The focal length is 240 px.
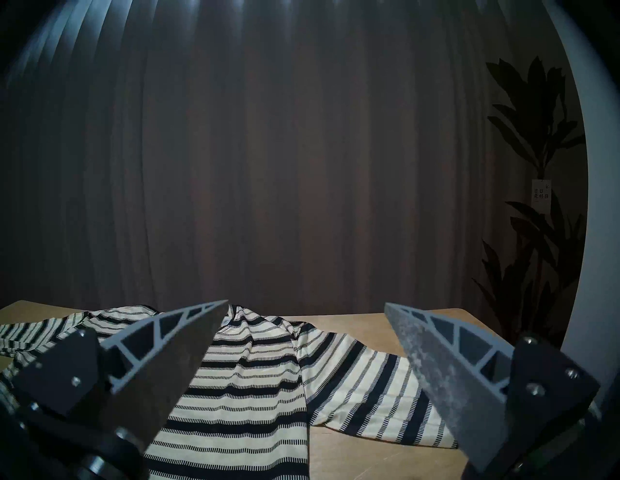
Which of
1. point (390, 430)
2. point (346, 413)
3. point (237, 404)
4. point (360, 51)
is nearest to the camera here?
point (390, 430)

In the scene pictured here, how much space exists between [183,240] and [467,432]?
116.2 cm

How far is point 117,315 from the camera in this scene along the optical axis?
1.470 feet

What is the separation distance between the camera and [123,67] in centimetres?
90.3

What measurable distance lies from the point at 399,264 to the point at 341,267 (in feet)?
0.879

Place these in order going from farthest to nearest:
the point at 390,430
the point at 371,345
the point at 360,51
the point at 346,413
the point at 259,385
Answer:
the point at 360,51
the point at 371,345
the point at 259,385
the point at 346,413
the point at 390,430

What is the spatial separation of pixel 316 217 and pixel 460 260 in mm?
707

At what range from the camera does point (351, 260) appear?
3.500ft

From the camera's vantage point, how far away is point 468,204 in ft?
3.291

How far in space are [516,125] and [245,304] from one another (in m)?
1.412

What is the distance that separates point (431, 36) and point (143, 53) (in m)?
1.355

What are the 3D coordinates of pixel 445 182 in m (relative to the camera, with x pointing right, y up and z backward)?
(0.615, 0.246, -0.990)

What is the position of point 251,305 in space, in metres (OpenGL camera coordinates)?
(-0.261, -0.321, -1.104)

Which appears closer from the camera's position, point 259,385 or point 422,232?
point 259,385

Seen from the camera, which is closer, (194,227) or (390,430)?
(390,430)

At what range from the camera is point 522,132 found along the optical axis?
0.765 m

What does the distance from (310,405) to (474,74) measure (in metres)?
1.407

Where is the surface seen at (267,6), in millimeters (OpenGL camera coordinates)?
(-181, 1068, -896)

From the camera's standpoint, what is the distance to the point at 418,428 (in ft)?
0.664

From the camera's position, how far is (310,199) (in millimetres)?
1027

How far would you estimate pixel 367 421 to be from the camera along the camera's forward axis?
221 mm

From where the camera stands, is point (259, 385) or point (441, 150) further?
point (441, 150)

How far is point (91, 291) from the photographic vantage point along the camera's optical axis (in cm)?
105.6
